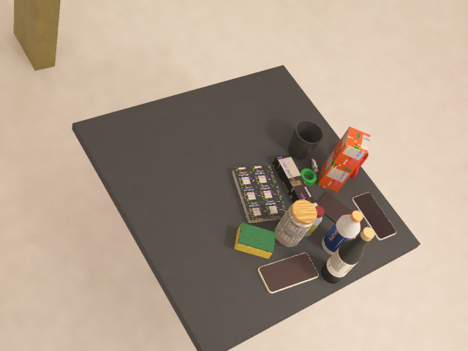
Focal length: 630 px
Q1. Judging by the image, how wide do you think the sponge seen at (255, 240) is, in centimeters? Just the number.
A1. 7

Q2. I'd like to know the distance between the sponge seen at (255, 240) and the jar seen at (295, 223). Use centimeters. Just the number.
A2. 12

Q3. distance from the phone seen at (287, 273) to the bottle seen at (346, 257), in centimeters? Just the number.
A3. 17

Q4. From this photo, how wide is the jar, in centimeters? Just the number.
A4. 7

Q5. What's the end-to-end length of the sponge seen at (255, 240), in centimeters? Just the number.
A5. 10

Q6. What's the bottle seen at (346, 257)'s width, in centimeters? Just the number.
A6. 6

